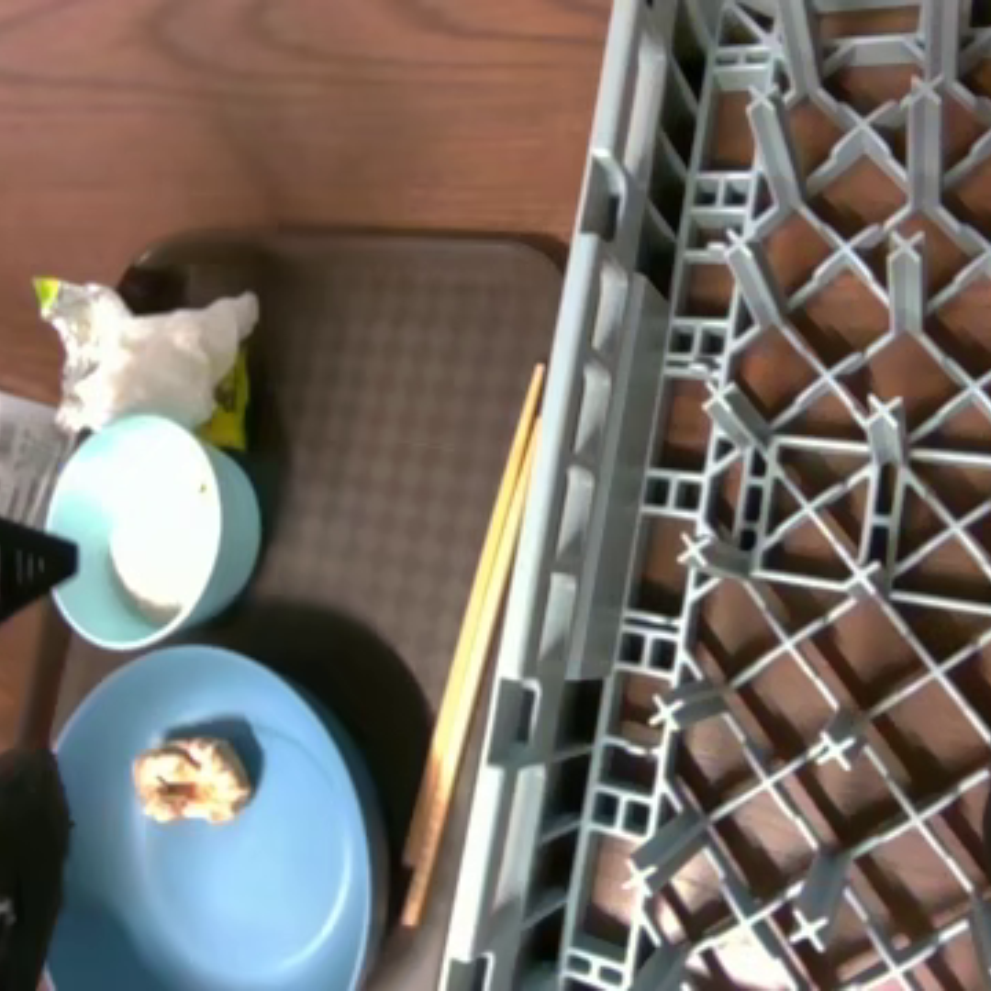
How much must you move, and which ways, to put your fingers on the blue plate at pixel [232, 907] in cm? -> left: 15.3, down: 30.5, forward: 24.7
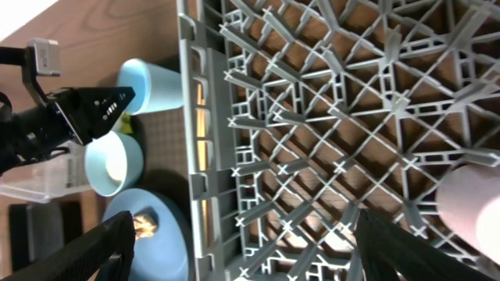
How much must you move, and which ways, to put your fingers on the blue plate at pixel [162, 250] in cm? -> left: 15.2, down: 29.3, forward: 25.0
